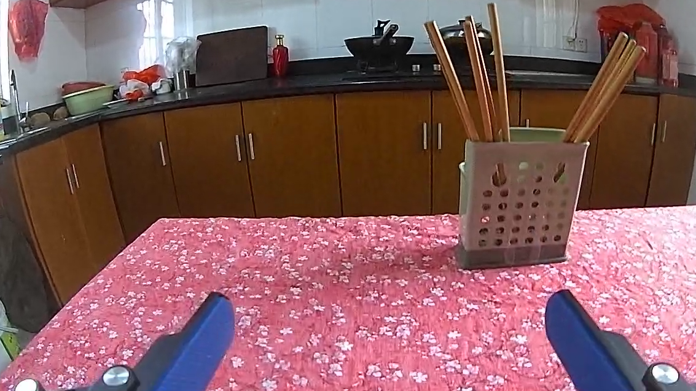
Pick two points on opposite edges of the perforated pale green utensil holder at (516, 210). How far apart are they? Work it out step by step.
Real size ≈ 15.5 cm
Opposite edges: (519, 264), (525, 127)
Size in the image = √((525 − 519)² + (264 − 127)²) = 137 px
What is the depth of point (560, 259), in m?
0.41
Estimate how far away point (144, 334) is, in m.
0.28
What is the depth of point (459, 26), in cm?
157.2
